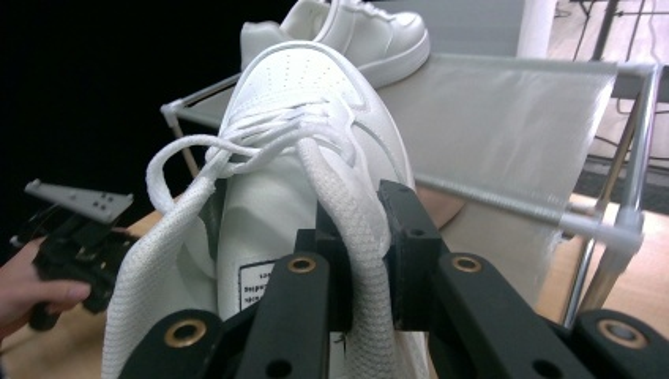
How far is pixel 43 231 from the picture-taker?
0.346 metres

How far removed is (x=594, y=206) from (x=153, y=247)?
520mm

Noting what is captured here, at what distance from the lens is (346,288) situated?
8.1 cm

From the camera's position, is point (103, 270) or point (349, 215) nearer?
point (349, 215)

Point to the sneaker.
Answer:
(302, 119)

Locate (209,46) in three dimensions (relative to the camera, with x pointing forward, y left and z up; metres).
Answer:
(1.171, 0.428, 0.487)

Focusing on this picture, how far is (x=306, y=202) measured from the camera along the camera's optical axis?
4.83 inches

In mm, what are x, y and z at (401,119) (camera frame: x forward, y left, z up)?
(333, -66, 68)

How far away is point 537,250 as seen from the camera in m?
0.403

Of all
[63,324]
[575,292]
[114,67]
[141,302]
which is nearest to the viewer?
[141,302]

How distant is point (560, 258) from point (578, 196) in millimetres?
135

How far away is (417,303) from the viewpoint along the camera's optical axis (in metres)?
0.078

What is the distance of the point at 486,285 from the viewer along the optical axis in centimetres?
6.5

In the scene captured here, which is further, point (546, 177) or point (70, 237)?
point (70, 237)

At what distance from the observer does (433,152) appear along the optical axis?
27.7cm

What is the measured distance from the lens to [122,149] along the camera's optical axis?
1008 millimetres

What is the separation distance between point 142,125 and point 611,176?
113.2cm

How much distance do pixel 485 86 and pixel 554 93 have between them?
0.065 m
